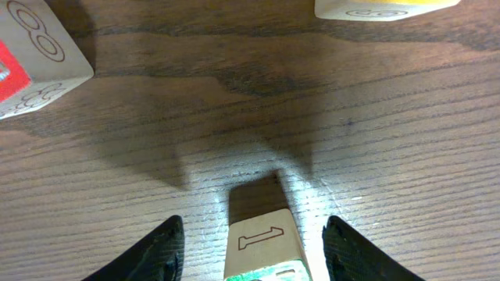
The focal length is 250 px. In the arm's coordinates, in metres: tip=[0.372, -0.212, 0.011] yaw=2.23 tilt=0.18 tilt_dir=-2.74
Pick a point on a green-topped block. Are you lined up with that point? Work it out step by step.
Green-topped block: pixel (264, 239)
Going straight down, the gripper lands at: (247, 203)
Error right in the picture: about 0.007 m
Error up in the picture: about -0.006 m
Picture right, in the arm's axes = (cos(yaw), sin(yaw)) = (cos(2.23), sin(2.23)) = (-0.612, 0.790)
Picture up, in the arm's axes = (-sin(yaw), cos(yaw)) = (-0.790, -0.612)
Move = error right * picture right + error up * picture up = 0.007 * (-0.612, 0.790) + (-0.006) * (-0.790, -0.612) = (0.000, 0.009) m
Goal = tip + move = (0.372, -0.212) + (0.000, 0.009) = (0.372, -0.203) m
Distance to move = sqrt(0.000^2 + 0.009^2) = 0.009 m
Lined up (within 0.02 m)? 0.009 < 0.02, so yes
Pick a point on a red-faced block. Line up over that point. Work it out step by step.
Red-faced block: pixel (35, 47)
Going straight down, the gripper lands at: (247, 203)
Error right in the picture: about -0.062 m
Error up in the picture: about 0.063 m
Picture right, in the arm's axes = (cos(yaw), sin(yaw)) = (cos(2.23), sin(2.23)) = (-0.612, 0.790)
Picture up, in the arm's axes = (-sin(yaw), cos(yaw)) = (-0.790, -0.612)
Move = error right * picture right + error up * picture up = -0.062 * (-0.612, 0.790) + 0.063 * (-0.790, -0.612) = (-0.012, -0.088) m
Goal = tip + move = (0.372, -0.212) + (-0.012, -0.088) = (0.360, -0.300) m
Distance to move = sqrt((-0.012)^2 + (-0.088)^2) = 0.089 m
Lined up to begin with (within 0.02 m)? 0.089 >= 0.02, so no
